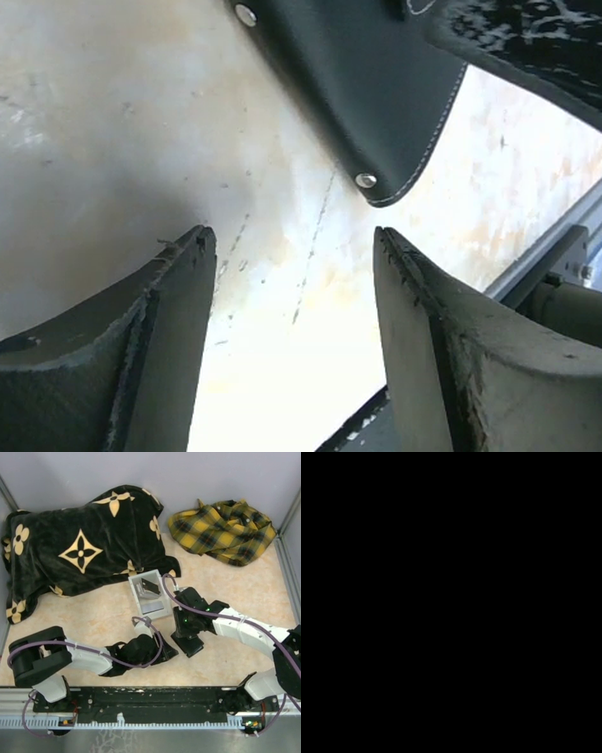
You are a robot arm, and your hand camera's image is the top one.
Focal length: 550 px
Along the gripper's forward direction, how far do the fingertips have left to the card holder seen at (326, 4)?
Around 4.8 cm.
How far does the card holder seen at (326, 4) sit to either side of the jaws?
Right 1.0 cm.
